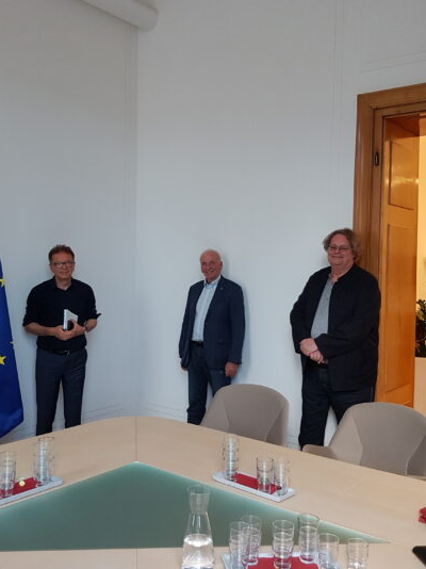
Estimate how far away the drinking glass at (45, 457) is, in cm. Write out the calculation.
Endpoints: (45, 435), (42, 485)
Actual size ≈ 20.8 cm
Apparent size = √((45 − 42)² + (485 − 435)²) = 50 px
Focal length ≈ 570 px
Depth = focal length × actual size / apparent size = 570 × 20.8 / 50 = 237.1 cm
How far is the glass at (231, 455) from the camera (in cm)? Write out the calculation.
Endpoints: (230, 435), (230, 480)
Actual size ≈ 17.9 cm
Apparent size = 480 − 435 = 45 px
Depth = focal length × actual size / apparent size = 570 × 17.9 / 45 = 226.7 cm
